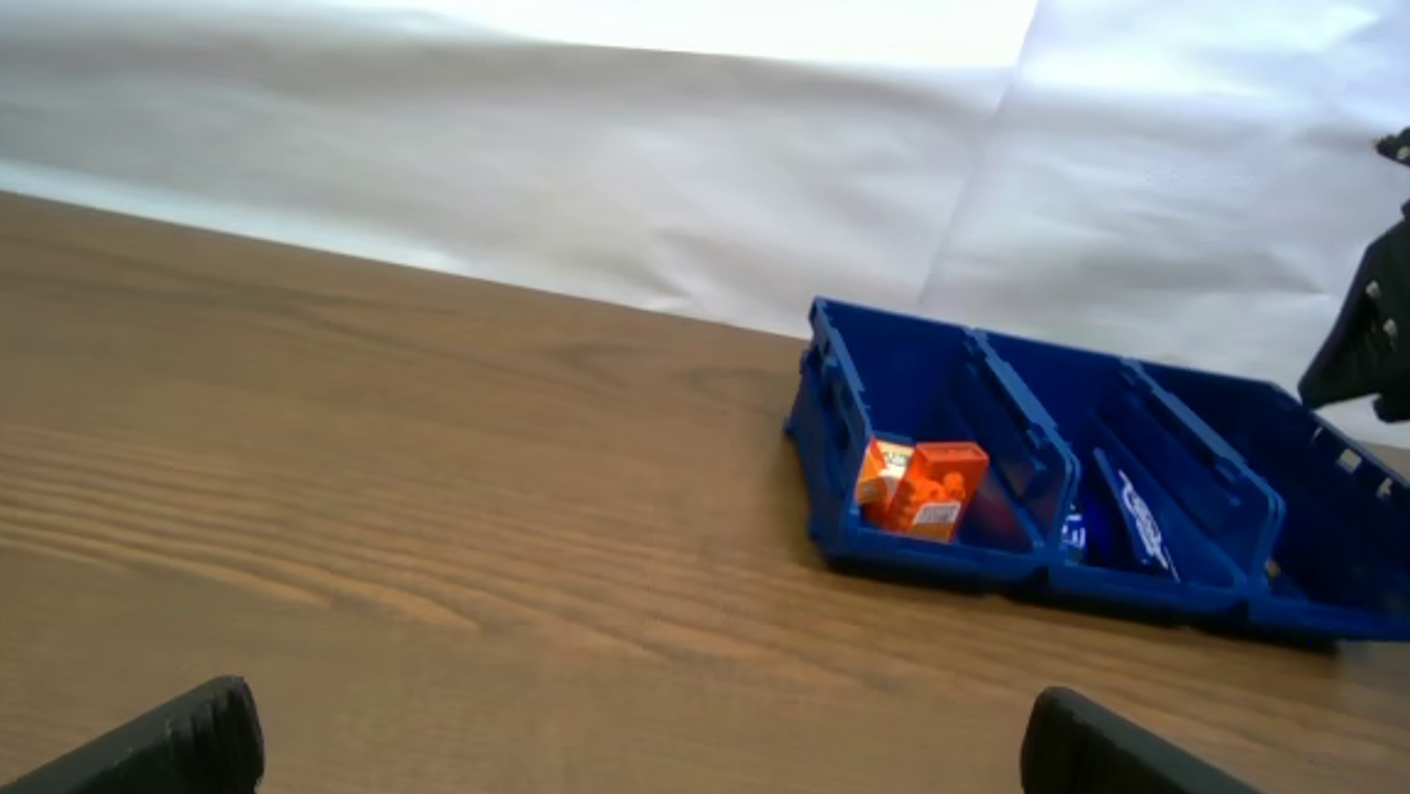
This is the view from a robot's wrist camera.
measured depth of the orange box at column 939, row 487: 38 cm
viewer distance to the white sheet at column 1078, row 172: 53 cm
